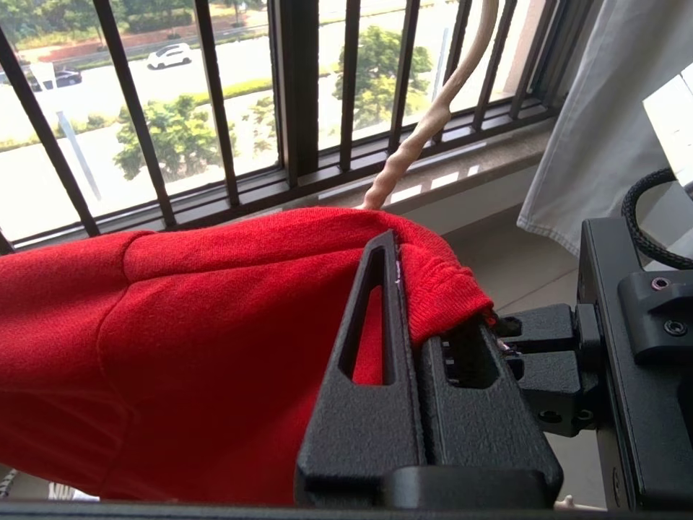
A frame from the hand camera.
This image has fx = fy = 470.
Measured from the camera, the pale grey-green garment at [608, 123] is 707 mm away.
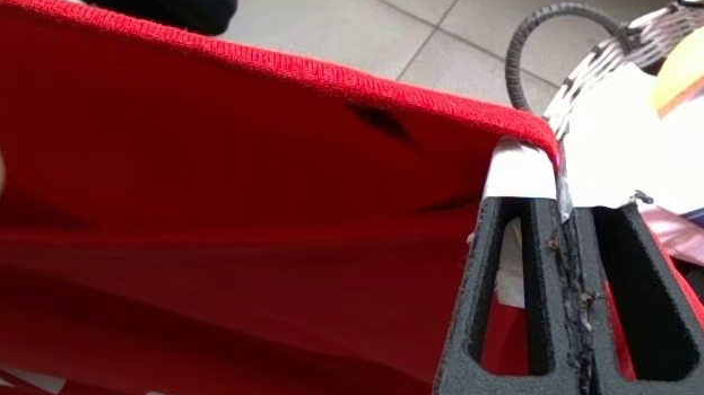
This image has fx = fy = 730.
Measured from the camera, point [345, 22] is 1314 mm away.
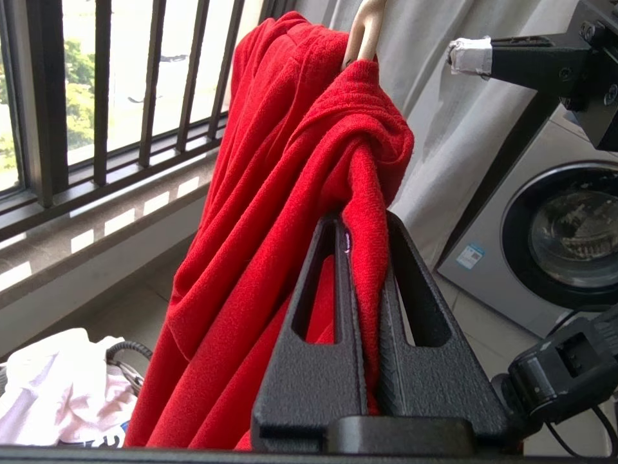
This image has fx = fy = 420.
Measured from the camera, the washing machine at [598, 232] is 1297 mm away.
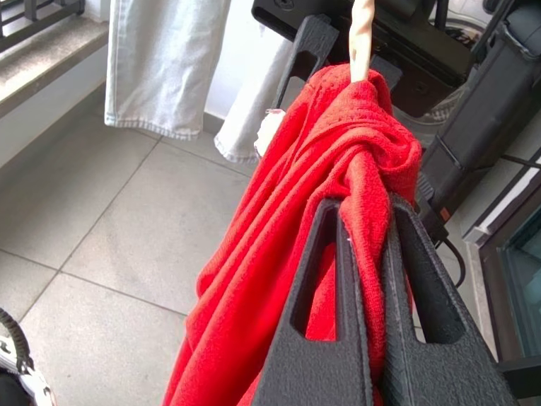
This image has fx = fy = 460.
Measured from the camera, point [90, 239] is 1230 mm away.
